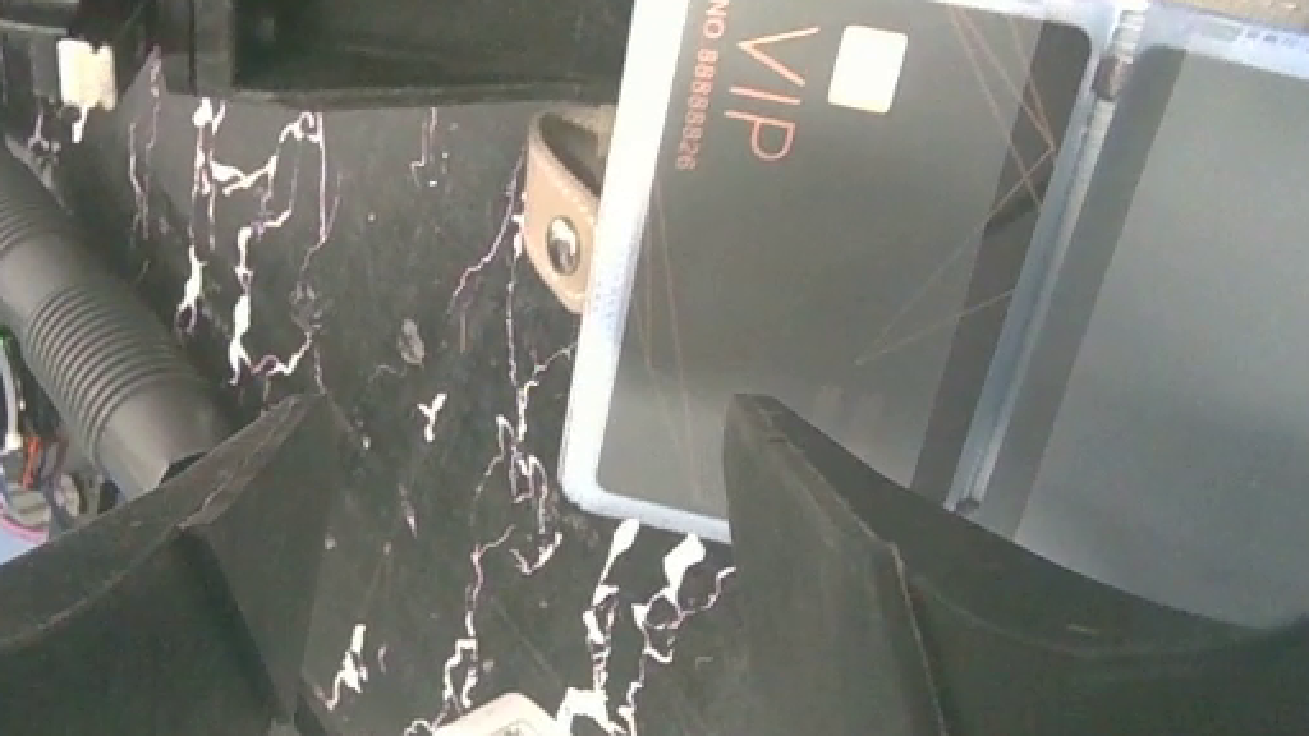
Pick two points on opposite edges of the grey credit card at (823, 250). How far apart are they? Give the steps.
Real size ≈ 6.0 cm
Endpoints: (603, 212), (1016, 284)
Size in the image = sqrt((1016 - 603)^2 + (284 - 212)^2) = 419 px
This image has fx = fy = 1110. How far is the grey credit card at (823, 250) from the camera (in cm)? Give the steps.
Distance = focal length * real size / size in the image = 1110 * 6.0 / 419 = 15.9 cm
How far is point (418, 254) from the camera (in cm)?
28.3
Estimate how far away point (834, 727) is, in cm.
9.3
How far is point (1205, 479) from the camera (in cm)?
13.8
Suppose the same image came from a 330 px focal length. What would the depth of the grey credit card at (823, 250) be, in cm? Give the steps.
Distance = focal length * real size / size in the image = 330 * 6.0 / 419 = 4.7 cm
